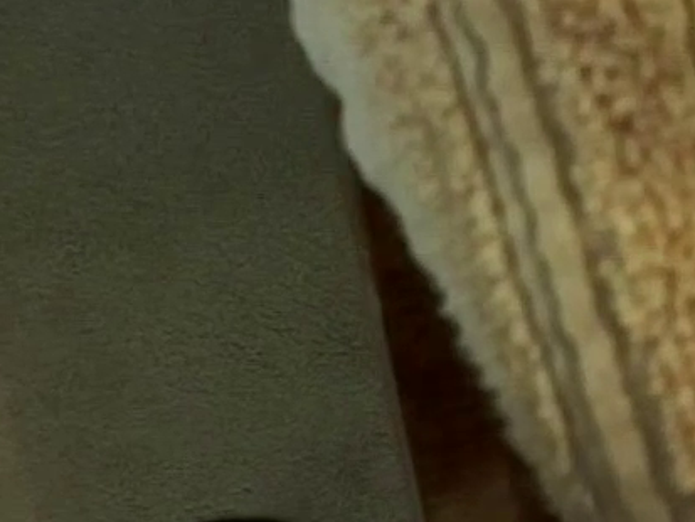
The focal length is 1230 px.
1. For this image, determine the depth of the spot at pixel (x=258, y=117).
approx. 36.9 in
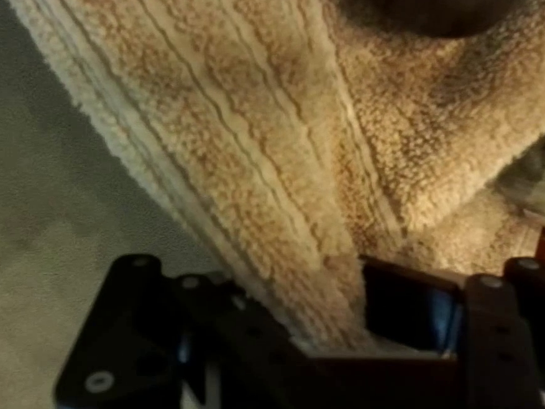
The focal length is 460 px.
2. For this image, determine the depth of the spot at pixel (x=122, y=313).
approx. 3.9 in
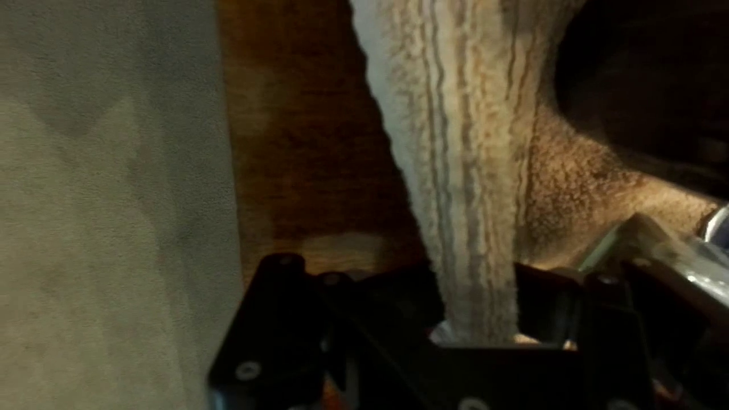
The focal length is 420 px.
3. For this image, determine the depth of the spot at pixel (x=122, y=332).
approx. 40.2 in
